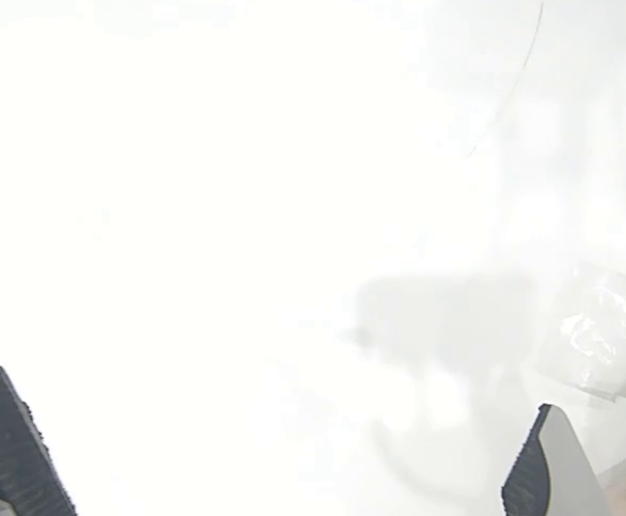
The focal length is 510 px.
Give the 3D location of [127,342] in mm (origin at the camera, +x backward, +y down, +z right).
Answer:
(-241, 39, -90)

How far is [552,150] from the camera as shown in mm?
217

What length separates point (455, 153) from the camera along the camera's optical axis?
221 mm

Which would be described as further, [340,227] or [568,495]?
[340,227]

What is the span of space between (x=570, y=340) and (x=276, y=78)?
163 millimetres

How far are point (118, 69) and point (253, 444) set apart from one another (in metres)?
0.179

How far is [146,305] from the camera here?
23.9cm

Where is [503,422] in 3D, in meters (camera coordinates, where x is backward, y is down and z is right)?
(-0.219, 0.071, 0.085)

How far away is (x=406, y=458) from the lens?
0.224 metres

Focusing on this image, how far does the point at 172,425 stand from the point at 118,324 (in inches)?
2.22

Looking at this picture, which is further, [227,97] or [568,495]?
[227,97]

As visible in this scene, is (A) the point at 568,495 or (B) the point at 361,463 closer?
(A) the point at 568,495

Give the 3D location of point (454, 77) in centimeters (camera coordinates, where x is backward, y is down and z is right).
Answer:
(-22.1, -6.8, 5.5)

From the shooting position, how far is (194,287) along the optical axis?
0.773ft

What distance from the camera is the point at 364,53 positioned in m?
0.225

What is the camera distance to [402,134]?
0.224 m

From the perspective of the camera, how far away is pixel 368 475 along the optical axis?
0.744 feet

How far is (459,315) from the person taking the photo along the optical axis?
8.71 inches

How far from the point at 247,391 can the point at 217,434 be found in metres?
0.028

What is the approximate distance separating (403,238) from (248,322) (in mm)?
77

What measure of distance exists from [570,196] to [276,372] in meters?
0.141
